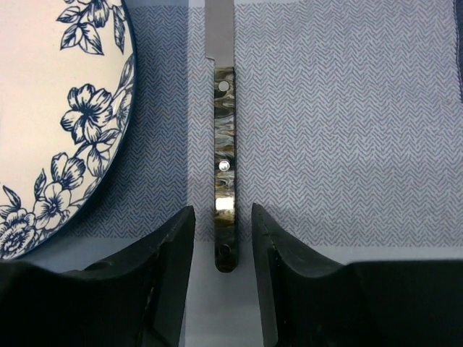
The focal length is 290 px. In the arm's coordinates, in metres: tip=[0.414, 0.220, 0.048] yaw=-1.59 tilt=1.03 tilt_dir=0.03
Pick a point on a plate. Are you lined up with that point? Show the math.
Plate: pixel (68, 59)
Going straight down, the gripper lands at: (224, 212)
Offset right in the picture: about -0.093 m
Offset up in the picture: about 0.093 m
Picture right, in the arm's axes = (cos(yaw), sin(yaw)) = (cos(-1.59), sin(-1.59)) = (-0.019, -1.000)
Picture up, in the arm's axes = (-sin(yaw), cos(yaw)) = (1.000, -0.019)
Move = offset right * picture right + offset up * picture up = -0.093 * (-0.019, -1.000) + 0.093 * (1.000, -0.019) = (0.095, 0.091) m
Target = tip + move = (0.414, 0.220) + (0.095, 0.091) = (0.509, 0.311) m
Length of the move = sqrt(0.095^2 + 0.091^2) = 0.132 m
Lined up (within 0.02 m)? 0.132 >= 0.02, so no
